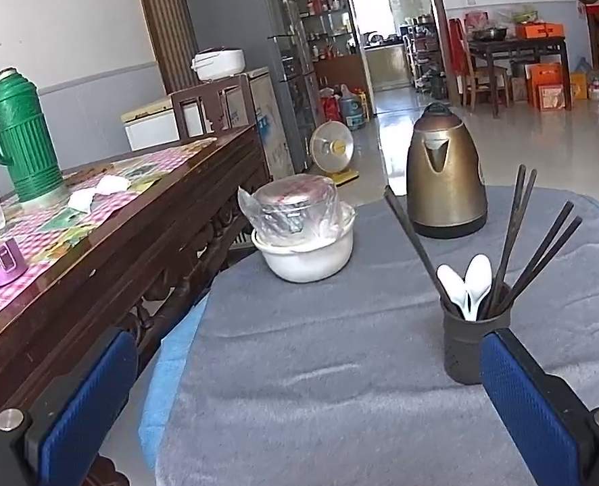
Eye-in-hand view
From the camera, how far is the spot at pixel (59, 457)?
Somewhere near 0.2 feet.
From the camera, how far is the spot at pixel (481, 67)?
Somewhere near 12.4 feet.
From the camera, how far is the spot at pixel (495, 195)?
Somewhere near 2.7 feet.
